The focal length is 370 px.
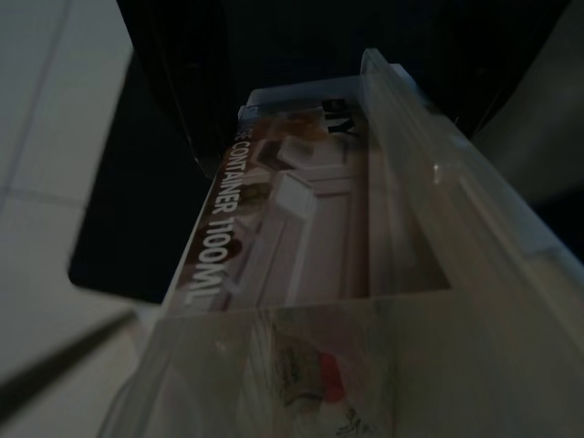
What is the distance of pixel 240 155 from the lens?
93 mm

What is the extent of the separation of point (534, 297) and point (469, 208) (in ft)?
0.062

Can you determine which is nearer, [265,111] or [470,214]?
[470,214]

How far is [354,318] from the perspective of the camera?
69 mm

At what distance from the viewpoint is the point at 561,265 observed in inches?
2.49

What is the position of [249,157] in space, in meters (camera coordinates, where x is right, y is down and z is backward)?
(-0.011, -0.015, -0.093)

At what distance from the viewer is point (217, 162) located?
0.095m

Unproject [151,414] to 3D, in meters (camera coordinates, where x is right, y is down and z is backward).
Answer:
(-0.026, 0.037, -0.068)

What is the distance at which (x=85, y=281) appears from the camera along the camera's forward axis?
45.6 cm

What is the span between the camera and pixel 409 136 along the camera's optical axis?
81mm

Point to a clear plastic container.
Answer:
[309, 274]

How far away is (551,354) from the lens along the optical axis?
6.2 centimetres

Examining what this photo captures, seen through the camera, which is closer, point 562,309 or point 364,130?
point 562,309

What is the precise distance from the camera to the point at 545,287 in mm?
64

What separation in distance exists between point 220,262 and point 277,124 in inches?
1.89

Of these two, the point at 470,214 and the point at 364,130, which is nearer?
the point at 470,214

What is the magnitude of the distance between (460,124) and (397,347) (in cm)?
5.0
